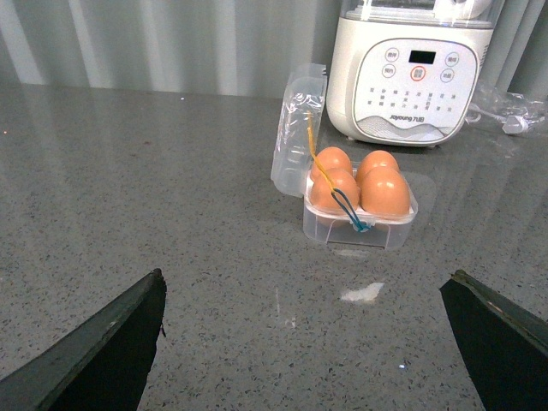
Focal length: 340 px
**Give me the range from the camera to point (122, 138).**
49.8 centimeters

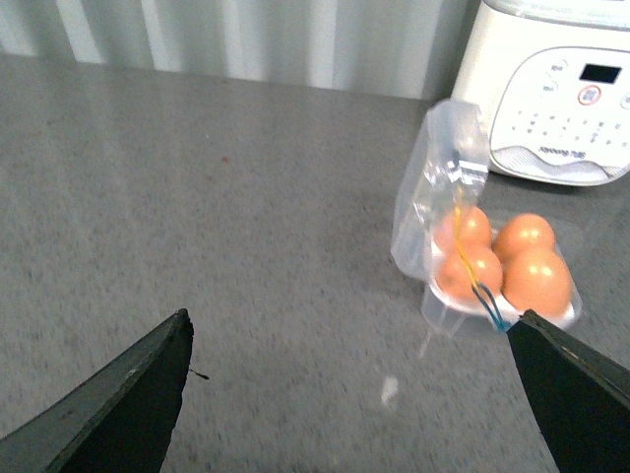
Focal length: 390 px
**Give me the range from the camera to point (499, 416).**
22.9 centimeters

